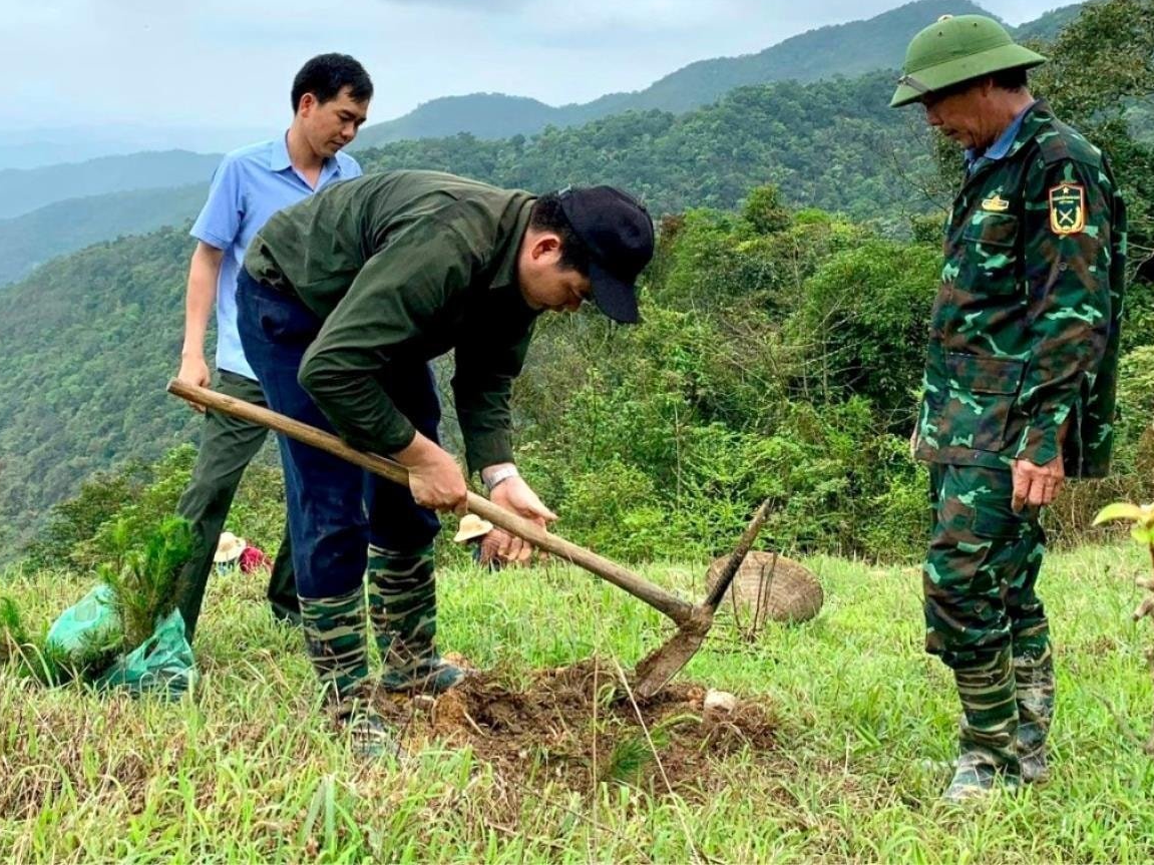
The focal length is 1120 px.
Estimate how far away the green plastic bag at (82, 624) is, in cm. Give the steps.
Edges: (47, 644), (113, 593)
Real span ≈ 25.0 cm
Apparent span = sqrt((113 - 47)^2 + (644 - 593)^2) = 83 px
Depth = focal length * real span / apparent span = 1120 * 25.0 / 83 = 337.3 cm
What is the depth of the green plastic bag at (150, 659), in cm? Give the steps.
Edges: (100, 687), (181, 617)
Real span ≈ 31.4 cm
Apparent span = sqrt((181 - 100)^2 + (687 - 617)^2) = 107 px
Depth = focal length * real span / apparent span = 1120 * 31.4 / 107 = 328.7 cm
